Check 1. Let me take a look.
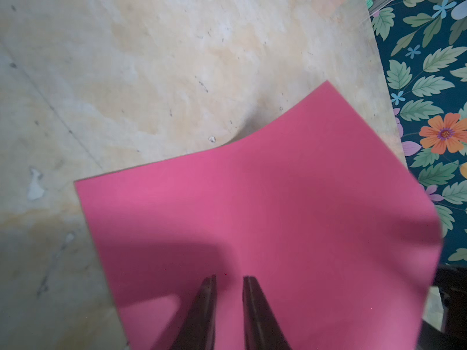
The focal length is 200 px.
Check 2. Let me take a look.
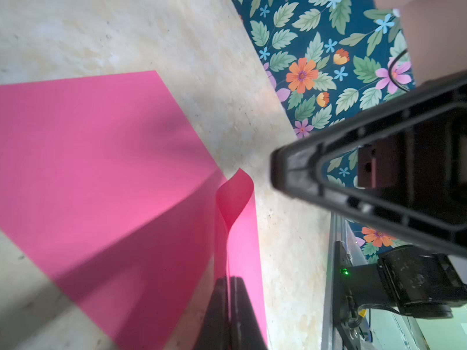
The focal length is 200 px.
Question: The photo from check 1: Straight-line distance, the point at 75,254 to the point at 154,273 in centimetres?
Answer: 2.9 centimetres

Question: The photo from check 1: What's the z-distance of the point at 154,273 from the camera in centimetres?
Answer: 8.2 centimetres

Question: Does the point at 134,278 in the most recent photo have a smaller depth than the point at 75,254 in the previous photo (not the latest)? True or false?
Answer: false

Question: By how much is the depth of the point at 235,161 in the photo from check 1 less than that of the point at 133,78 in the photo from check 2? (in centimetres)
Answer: 4.3 centimetres

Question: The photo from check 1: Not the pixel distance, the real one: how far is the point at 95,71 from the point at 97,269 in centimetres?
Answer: 7.7 centimetres

